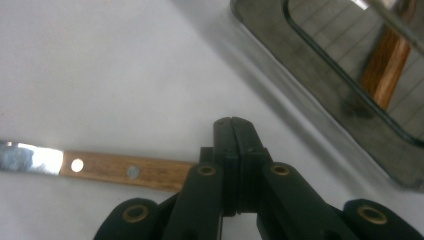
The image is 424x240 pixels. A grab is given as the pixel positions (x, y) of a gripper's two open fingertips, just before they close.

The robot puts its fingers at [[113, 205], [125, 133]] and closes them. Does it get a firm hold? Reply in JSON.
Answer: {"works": true}

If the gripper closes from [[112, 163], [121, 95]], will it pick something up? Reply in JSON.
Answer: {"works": false, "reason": "finger_hits_object"}

